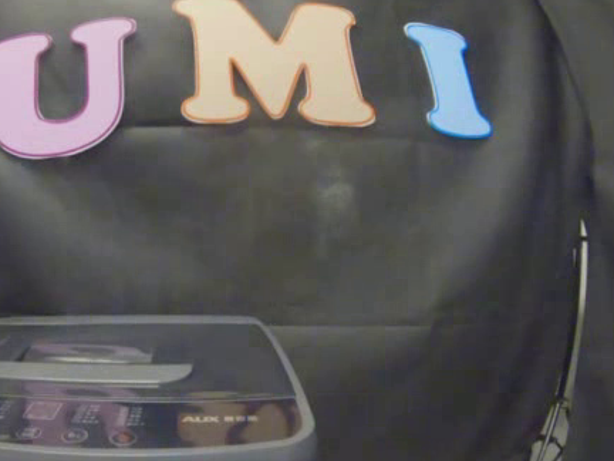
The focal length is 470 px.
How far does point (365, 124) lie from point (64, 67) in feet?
1.864

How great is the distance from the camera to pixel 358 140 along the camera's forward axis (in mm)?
864

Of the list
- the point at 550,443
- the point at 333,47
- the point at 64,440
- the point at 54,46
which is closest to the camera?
the point at 64,440

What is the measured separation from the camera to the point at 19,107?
0.708 meters

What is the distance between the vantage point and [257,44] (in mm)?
823

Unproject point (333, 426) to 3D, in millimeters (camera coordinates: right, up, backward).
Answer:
(68, -415, -816)

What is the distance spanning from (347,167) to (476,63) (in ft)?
1.579

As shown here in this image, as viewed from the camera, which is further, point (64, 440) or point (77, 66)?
point (77, 66)

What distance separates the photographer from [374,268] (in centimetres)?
85.3

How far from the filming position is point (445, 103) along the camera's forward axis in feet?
3.038

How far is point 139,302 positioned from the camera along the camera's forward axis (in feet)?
2.445

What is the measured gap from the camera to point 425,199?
2.928 feet

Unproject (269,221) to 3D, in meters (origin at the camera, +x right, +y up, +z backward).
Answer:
(-0.064, 0.019, -0.811)

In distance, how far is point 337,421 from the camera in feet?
2.686

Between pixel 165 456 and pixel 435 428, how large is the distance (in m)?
0.847

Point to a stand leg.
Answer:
(549, 447)

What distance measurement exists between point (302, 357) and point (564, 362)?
787mm

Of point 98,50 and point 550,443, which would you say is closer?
point 98,50
